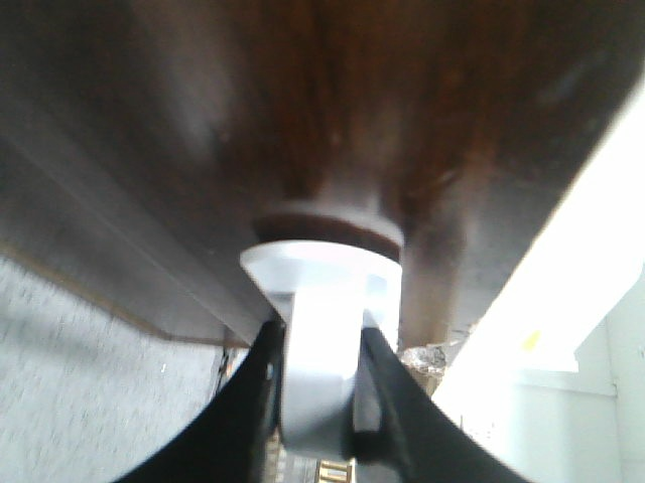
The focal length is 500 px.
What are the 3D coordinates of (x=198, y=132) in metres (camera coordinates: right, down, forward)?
(-0.017, -0.012, 0.070)

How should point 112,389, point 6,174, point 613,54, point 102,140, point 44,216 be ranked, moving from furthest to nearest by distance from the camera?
point 112,389 → point 44,216 → point 6,174 → point 102,140 → point 613,54

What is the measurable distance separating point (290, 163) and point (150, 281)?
13.3cm

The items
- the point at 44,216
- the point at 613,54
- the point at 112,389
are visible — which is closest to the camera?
the point at 613,54

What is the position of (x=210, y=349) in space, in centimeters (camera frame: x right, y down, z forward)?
(-11.1, 12.6, 49.0)

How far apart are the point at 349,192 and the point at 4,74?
49mm

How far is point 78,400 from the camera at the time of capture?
29.6cm

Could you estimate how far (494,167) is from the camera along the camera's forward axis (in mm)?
67

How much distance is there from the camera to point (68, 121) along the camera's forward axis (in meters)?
0.072

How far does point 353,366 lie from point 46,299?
0.230 metres

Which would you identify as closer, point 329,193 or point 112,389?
point 329,193

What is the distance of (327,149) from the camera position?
6.8 cm

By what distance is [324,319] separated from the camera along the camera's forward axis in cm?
9.2

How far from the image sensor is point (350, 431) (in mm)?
90

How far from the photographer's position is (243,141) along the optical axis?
7.0 cm

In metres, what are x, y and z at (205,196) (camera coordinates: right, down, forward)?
(-0.020, -0.004, 0.084)

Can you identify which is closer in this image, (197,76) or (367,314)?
(197,76)

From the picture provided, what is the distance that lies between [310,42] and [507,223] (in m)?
0.043

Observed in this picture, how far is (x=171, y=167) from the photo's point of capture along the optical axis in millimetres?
78

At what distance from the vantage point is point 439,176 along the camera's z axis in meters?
0.070

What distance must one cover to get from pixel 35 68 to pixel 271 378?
0.197ft

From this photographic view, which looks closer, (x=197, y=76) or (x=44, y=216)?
(x=197, y=76)

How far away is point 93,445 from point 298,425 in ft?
0.932
